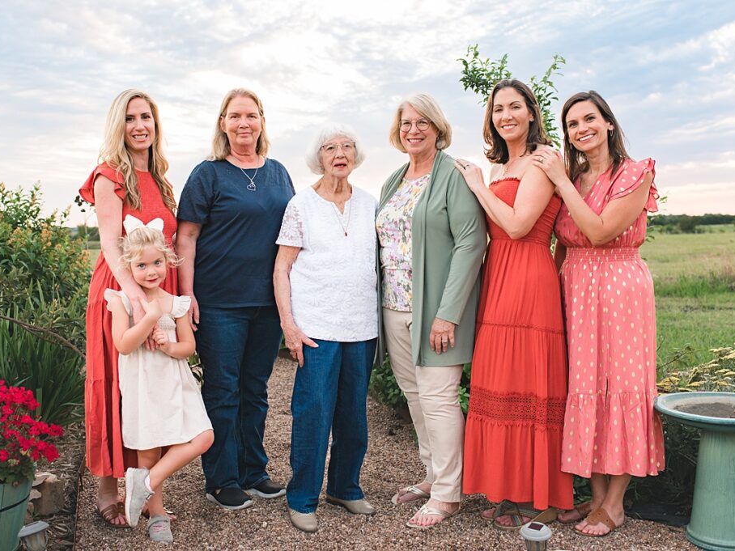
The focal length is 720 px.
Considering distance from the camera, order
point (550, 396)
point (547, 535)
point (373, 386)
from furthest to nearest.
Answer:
point (373, 386) → point (550, 396) → point (547, 535)

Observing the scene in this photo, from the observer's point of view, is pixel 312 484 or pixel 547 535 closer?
pixel 547 535

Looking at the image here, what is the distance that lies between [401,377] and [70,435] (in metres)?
2.96

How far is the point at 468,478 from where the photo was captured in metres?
3.76

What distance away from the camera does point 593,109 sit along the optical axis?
3.63 meters

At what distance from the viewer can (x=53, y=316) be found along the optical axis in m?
5.68

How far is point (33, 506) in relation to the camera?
4.04 meters

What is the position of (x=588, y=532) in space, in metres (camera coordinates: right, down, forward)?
(1.14, 1.33, 3.71)

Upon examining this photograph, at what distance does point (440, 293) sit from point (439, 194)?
50 cm

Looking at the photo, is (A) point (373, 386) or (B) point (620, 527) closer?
(B) point (620, 527)

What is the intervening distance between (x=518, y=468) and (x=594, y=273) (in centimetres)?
106

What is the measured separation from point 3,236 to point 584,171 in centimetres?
582

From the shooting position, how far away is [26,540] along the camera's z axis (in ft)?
11.5

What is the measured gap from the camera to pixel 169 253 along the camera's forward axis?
3.59 metres

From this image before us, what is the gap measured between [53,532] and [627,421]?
3119 mm

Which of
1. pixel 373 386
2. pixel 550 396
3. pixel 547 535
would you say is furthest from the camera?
pixel 373 386

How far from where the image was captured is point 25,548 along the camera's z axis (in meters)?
3.61

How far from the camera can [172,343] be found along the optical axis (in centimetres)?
359

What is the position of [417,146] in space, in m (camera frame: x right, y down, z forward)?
(0.26, -0.68, 3.75)

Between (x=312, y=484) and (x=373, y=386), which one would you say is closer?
(x=312, y=484)

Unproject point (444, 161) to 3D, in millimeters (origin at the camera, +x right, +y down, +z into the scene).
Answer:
(404, -598, 3760)

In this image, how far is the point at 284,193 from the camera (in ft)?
13.2

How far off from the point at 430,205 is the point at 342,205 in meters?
0.48
